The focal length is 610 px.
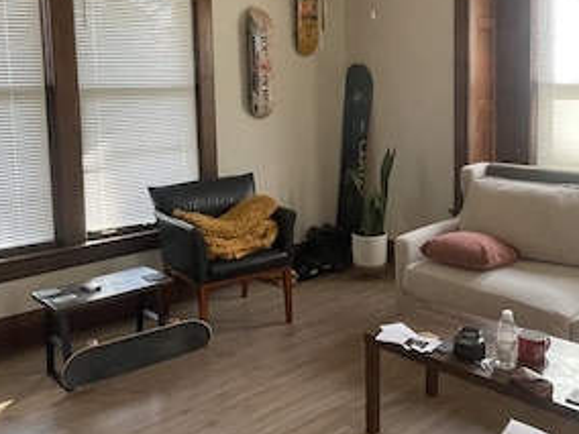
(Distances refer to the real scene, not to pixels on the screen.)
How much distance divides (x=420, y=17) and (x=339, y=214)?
5.40 feet

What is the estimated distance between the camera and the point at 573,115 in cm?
372

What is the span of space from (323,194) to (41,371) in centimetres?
241

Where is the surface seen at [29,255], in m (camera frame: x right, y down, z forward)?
(-1.42, 0.19, 3.52)

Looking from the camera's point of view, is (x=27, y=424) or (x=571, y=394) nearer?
(x=571, y=394)

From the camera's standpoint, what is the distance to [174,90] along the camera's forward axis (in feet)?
13.1

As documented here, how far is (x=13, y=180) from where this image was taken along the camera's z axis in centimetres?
349

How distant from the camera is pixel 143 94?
3867 millimetres

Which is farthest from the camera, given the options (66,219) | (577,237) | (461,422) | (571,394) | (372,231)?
(372,231)

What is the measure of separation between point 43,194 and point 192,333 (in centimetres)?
120

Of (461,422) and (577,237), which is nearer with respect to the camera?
(461,422)

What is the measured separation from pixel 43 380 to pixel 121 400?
0.50 m

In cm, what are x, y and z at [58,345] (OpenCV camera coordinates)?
(-116, 63, 329)

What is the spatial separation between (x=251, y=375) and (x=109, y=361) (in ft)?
2.30

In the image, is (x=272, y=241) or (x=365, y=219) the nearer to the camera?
(x=272, y=241)

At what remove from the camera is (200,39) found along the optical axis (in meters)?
3.98

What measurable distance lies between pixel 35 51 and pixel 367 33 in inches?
93.2

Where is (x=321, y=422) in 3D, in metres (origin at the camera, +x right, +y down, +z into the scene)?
(0.14, 0.83, 2.62)

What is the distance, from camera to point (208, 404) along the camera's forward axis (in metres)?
2.81

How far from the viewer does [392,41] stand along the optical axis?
440cm

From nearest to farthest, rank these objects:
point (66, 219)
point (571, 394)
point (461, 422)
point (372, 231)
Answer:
point (571, 394)
point (461, 422)
point (66, 219)
point (372, 231)

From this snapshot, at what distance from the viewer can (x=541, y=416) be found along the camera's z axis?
2.60 m

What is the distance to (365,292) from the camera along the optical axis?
13.5 feet
